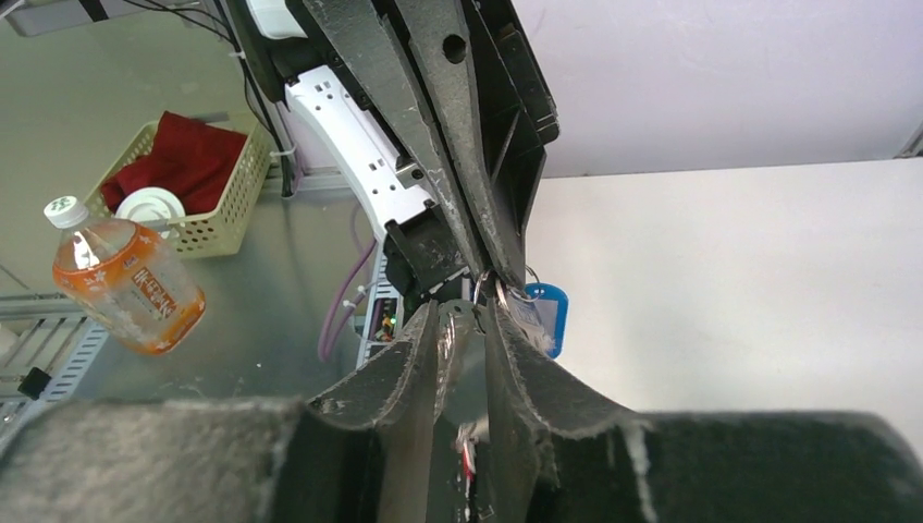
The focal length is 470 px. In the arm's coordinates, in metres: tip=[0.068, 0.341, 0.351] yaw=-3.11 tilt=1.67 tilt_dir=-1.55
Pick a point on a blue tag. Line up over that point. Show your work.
Blue tag: at (549, 296)
Spot straight below the gripper: below the picture
Gap right in the picture ≈ 0.031 m
Gap up in the picture ≈ 0.016 m
Picture right, in the arm's axes = (cos(yaw), sin(yaw)) = (cos(-3.11), sin(-3.11)) = (-1.000, -0.032)
Picture up, in the arm's axes = (-sin(yaw), cos(yaw)) = (0.032, -1.000)
Move = gap right · picture right + gap up · picture up = 0.031 · (-1.000, -0.032) + 0.016 · (0.032, -1.000) = (-0.030, -0.017) m
New position = tip + move = (0.068, 0.341) + (-0.030, -0.017) = (0.038, 0.324) m
Length of the move = √((-0.030)² + (-0.017)²) = 0.034 m
Lined up before the move (within 0.02 m)? 0.034 ≥ 0.02, so no
